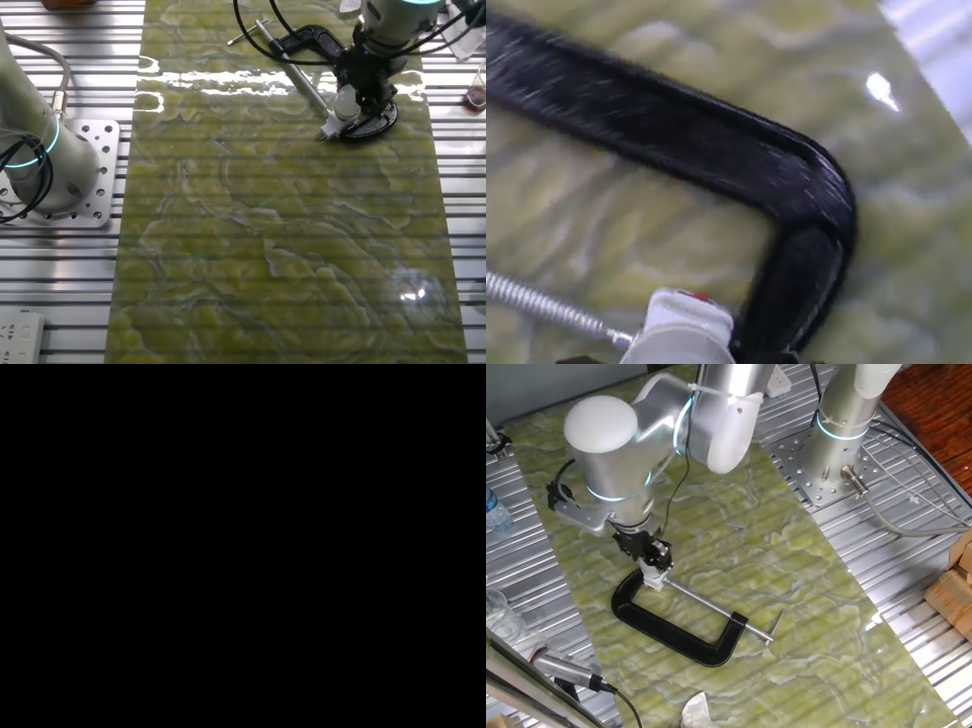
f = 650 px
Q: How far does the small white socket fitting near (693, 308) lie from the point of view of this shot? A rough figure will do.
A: 12 inches
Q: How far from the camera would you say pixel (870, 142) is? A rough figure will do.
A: 14 inches
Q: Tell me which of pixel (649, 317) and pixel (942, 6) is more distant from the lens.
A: pixel (942, 6)
